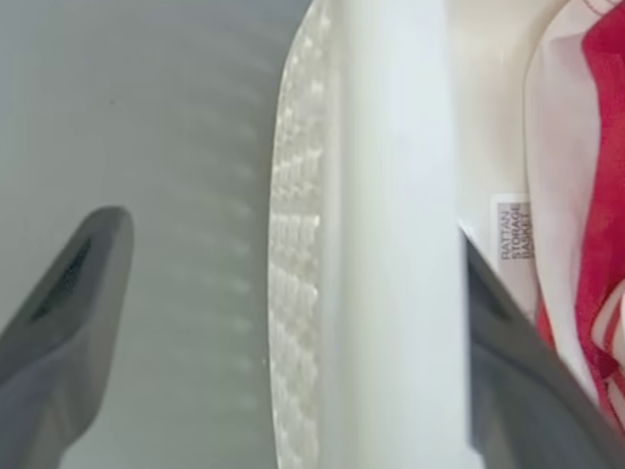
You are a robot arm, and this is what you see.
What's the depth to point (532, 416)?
Its depth is about 7.1 centimetres.
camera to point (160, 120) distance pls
Approximately 21.8 centimetres.
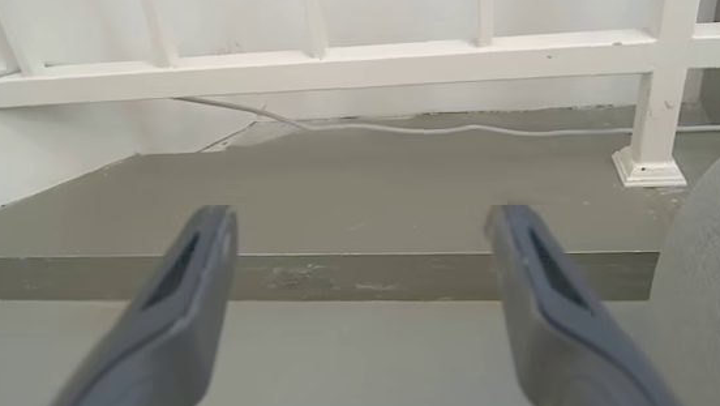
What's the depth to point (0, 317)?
Its depth is about 84.6 centimetres.
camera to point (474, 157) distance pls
Approximately 90.1 centimetres.
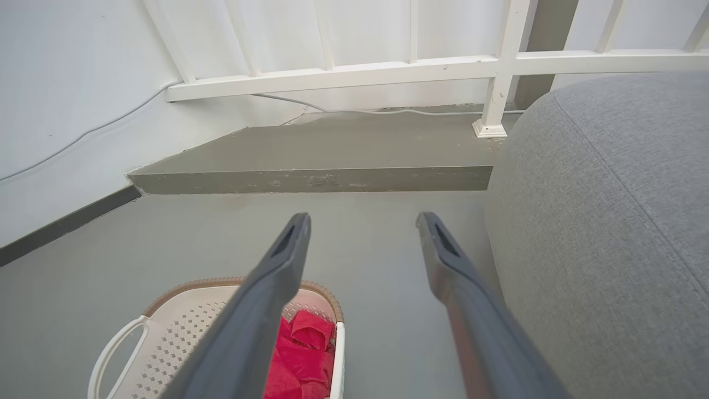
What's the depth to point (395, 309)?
Its depth is about 47.8 centimetres.
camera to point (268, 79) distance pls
Approximately 68.1 centimetres.
